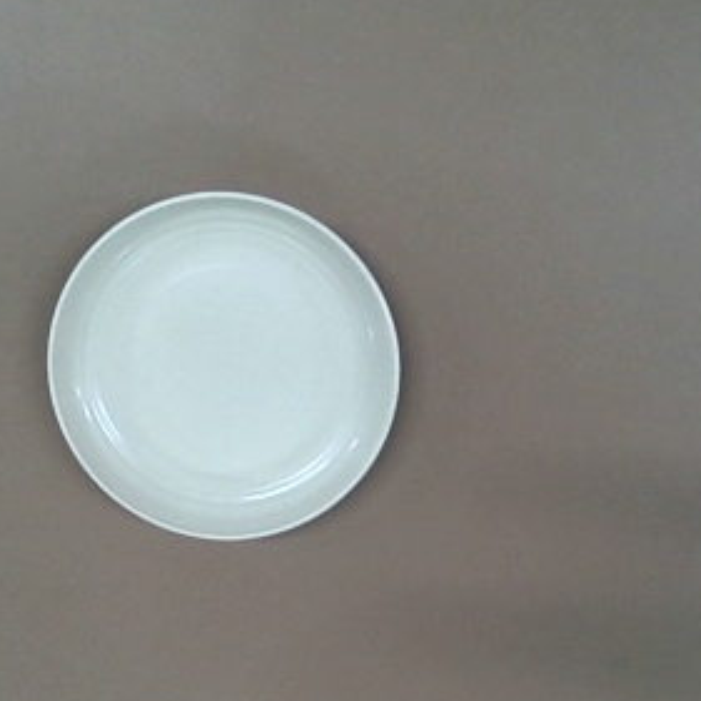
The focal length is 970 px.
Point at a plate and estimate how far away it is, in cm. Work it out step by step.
Position in the image: (225, 345)
Edge pixels: (48, 366), (397, 366)
Span in the image = 397 - 48 = 349 px
Physical span ≈ 19.8 cm
Depth = focal length × physical span / span in the image = 970 × 19.8 / 349 = 55.0 cm
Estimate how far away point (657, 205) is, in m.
0.54
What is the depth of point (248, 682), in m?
0.63
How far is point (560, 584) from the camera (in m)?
0.60
